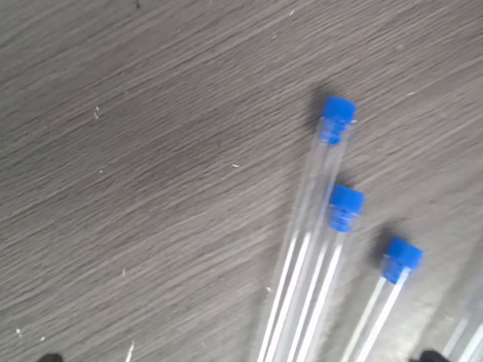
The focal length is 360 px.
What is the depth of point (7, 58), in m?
0.184
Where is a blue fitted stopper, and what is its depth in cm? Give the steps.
Pixel: (347, 199)
Endpoints: (338, 230), (350, 188)
Size in the image = √((350 - 338)² + (230 - 188)²) = 44 px
True size ≈ 2.1 cm
Depth = focal length × true size / size in the image = 360 × 2.1 / 44 = 17.2 cm
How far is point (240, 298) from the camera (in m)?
0.188
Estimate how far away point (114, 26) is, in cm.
18.8
